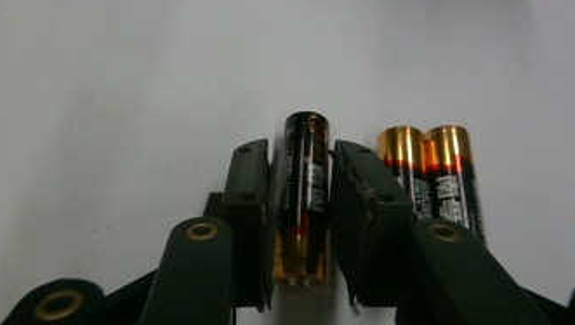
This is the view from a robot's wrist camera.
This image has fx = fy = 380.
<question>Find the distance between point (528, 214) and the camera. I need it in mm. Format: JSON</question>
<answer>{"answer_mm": 123}</answer>
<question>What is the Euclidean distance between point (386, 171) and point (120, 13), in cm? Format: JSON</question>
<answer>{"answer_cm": 12.6}</answer>
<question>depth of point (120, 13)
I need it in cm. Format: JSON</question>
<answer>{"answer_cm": 14.8}</answer>
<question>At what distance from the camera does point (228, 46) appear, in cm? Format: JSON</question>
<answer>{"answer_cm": 14.4}</answer>
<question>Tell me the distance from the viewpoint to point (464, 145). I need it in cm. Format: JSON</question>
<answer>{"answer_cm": 11.7}</answer>
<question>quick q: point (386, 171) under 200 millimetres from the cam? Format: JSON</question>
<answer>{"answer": true}</answer>
